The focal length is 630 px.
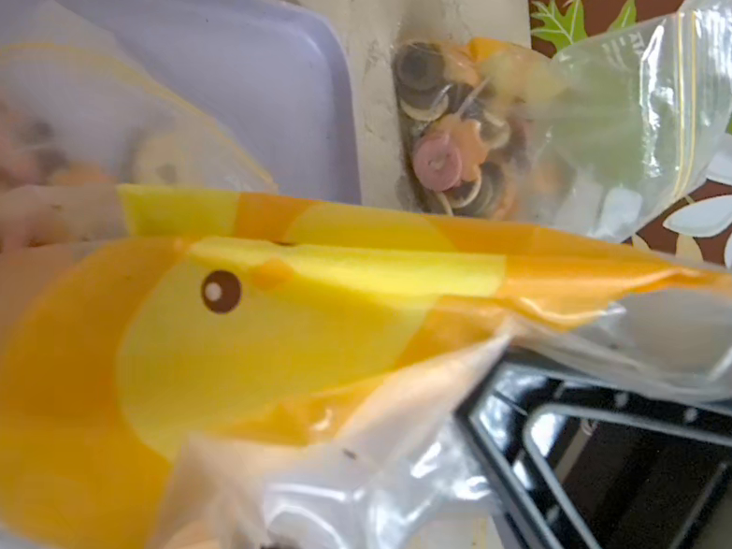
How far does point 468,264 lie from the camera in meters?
0.115

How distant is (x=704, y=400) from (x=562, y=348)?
0.029 meters

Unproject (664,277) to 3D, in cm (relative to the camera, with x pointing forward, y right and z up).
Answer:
(11.9, 5.0, 0.0)

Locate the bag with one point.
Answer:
(144, 347)

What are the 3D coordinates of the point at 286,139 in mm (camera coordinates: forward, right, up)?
(306, -41, 63)

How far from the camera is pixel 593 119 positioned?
382 mm

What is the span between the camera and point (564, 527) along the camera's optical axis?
0.465 feet

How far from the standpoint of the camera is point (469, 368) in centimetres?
12.0

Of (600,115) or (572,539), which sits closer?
(572,539)

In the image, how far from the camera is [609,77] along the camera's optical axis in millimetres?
363

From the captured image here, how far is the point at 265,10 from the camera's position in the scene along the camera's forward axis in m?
0.283

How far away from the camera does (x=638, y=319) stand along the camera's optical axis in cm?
12.4

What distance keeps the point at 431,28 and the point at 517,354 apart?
0.383m

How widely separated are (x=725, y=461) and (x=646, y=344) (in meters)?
0.044

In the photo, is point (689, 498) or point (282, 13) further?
point (282, 13)

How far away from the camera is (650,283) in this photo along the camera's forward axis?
119 mm

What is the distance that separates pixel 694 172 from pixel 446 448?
0.331 meters

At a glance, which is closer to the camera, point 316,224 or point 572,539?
point 316,224
